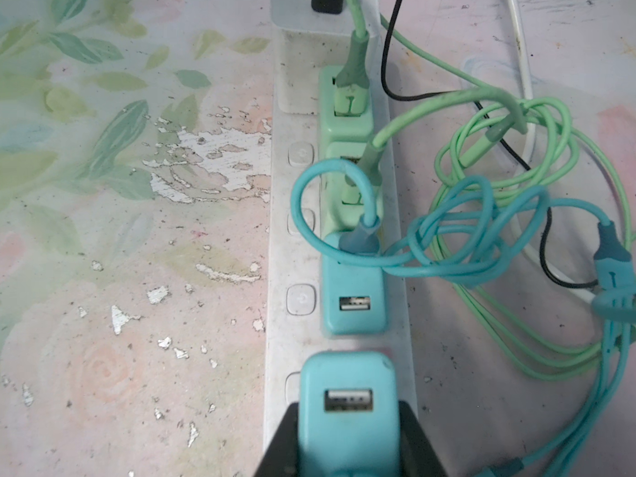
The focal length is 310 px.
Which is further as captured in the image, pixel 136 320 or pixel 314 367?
pixel 136 320

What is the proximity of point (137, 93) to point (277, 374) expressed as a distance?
216mm

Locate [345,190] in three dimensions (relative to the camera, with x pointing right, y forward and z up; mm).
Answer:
(13, 134, 19)

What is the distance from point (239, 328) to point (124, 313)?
2.71 inches

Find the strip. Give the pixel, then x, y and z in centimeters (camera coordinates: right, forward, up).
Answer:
(282, 260), at (-1.8, 17.3, -1.2)

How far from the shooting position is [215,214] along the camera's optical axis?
0.701 feet

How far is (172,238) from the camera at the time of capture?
209 mm

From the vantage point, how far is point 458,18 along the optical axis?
0.273 m

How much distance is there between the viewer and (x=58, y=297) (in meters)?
0.197

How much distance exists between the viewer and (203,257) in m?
0.205

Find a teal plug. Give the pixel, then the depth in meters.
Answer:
(346, 411), 0.076 meters

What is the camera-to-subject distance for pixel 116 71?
246mm

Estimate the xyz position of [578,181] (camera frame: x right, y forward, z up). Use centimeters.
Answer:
(20.7, 22.7, 4.3)

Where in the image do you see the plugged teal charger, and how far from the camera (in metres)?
[353,299], 0.121 metres

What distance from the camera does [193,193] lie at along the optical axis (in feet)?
0.716

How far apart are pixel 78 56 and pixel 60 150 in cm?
7.6

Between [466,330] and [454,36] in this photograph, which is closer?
[466,330]

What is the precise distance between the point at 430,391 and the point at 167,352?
159 mm

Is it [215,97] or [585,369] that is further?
[215,97]

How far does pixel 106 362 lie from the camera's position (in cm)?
18.6
